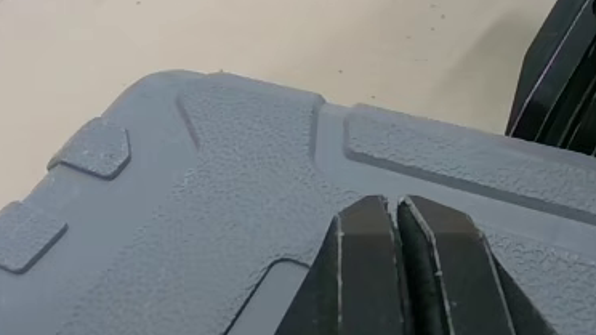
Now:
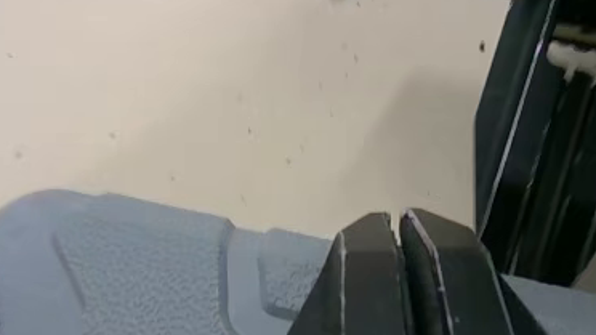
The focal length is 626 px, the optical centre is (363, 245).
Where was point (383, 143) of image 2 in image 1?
[460, 84]
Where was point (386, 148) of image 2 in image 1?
[462, 88]
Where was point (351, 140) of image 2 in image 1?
[431, 81]
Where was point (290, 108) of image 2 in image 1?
[379, 53]
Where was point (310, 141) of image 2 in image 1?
[393, 81]
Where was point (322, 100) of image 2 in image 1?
[408, 47]
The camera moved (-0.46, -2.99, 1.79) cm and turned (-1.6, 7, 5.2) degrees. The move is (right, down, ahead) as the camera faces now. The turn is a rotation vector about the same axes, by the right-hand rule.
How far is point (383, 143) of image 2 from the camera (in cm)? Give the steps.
Match in image 1: (460, 84)
Lens distortion: small
Corrected for the turn = (460, 84) rotated by (1.6, -7, -5.2) degrees = (368, 62)
Parallax in y = 62 - 143 = -81 px
Pixels from centre = 62 - 245 = -183 px
Depth = (focal length * move down - pixels from centre * move ahead) / parallax = (626 * (-2.99) - (-183) * 1.79) / (-81) = (-1871.74 - (-327.57)) / (-81) = -1544.17 / (-81) = 19.1 cm
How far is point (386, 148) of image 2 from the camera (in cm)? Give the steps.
Match in image 1: (462, 88)
Lens distortion: small
Corrected for the turn = (462, 88) rotated by (1.6, -7, -5.2) degrees = (370, 66)
Parallax in y = 66 - 148 = -82 px
Pixels from centre = 66 - 245 = -179 px
Depth = (focal length * move down - pixels from centre * move ahead) / parallax = (626 * (-2.99) - (-179) * 1.79) / (-82) = (-1871.74 - (-320.41)) / (-82) = -1551.33 / (-82) = 18.9 cm
